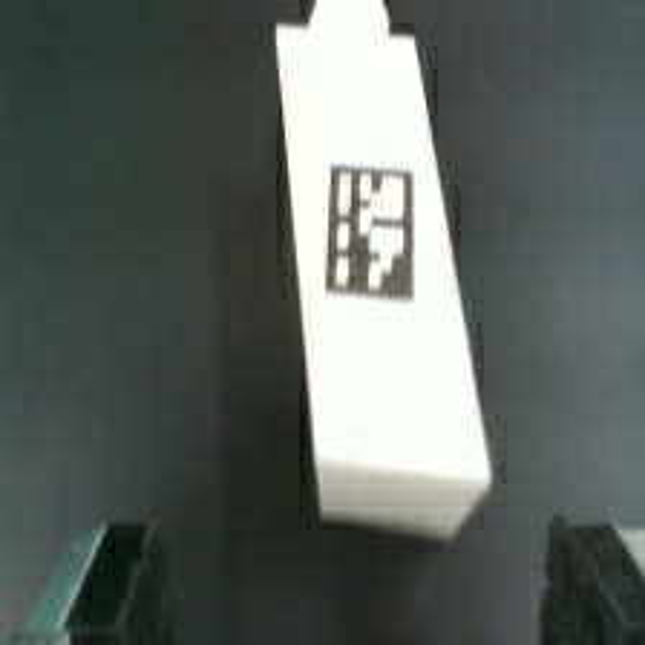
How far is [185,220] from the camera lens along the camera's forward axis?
14.6cm

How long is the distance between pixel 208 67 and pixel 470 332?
102 millimetres

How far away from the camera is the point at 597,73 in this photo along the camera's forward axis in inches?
6.09

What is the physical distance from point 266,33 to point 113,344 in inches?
3.12

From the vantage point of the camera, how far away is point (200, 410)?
0.430 feet

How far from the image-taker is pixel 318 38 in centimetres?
11.8

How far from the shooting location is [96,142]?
0.154 m

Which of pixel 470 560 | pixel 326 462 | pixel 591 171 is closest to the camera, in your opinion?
pixel 326 462

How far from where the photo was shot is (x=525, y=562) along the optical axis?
11.9cm

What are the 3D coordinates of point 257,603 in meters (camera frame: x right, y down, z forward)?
(-0.018, 0.042, 0.118)

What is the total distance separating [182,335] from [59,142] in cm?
6.2

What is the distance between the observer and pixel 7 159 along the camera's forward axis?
0.501 ft

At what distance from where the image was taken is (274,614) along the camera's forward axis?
0.118 m

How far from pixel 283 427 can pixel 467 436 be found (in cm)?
5.5

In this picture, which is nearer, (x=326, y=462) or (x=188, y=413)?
(x=326, y=462)

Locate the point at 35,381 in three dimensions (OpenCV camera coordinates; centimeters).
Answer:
(-8.6, 1.1, 13.4)

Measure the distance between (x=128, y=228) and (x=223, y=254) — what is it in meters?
0.031

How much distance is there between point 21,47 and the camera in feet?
0.538

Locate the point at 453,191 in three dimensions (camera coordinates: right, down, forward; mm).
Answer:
(40, -23, 146)

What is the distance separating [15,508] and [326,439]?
9.4cm

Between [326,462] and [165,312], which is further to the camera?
[165,312]

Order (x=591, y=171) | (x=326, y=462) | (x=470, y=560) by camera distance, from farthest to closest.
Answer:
1. (x=591, y=171)
2. (x=470, y=560)
3. (x=326, y=462)

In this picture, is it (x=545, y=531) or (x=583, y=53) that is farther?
(x=583, y=53)
